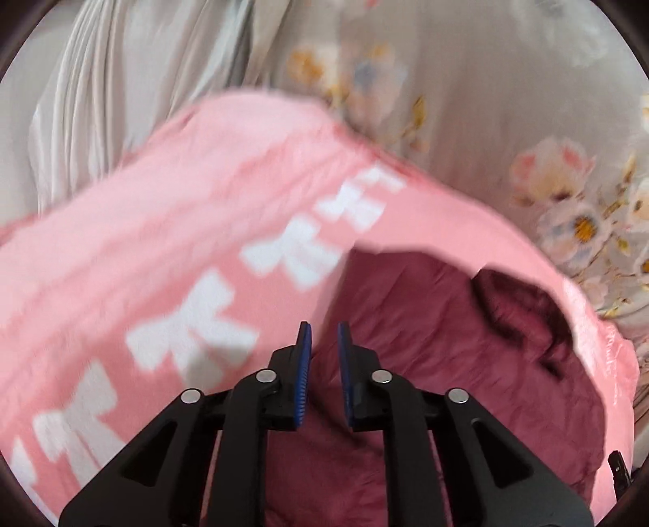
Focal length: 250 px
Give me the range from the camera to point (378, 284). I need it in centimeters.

25.3 cm

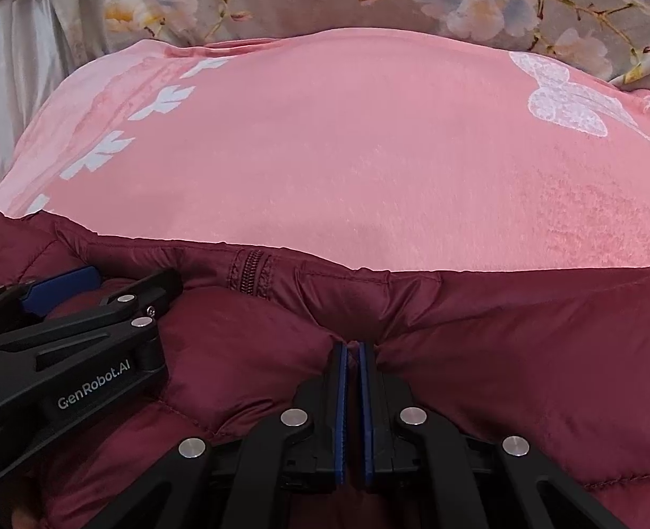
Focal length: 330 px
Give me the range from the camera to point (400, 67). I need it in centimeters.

36.2 cm

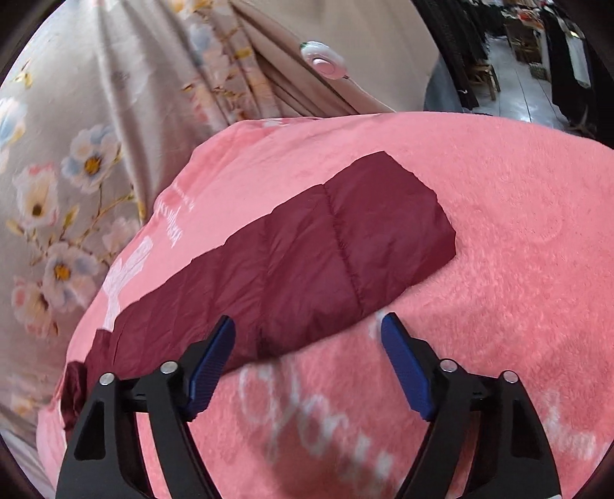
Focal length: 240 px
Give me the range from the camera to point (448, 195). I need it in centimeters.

14.0 cm

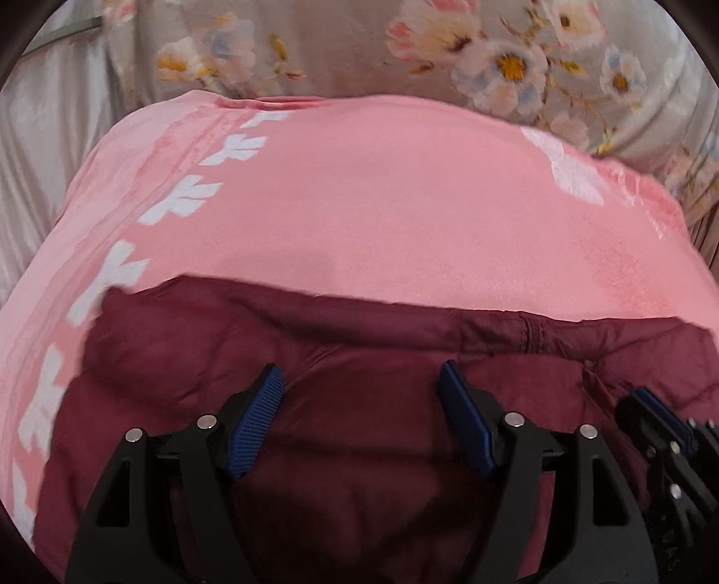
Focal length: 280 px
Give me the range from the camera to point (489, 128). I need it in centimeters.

42.8 cm

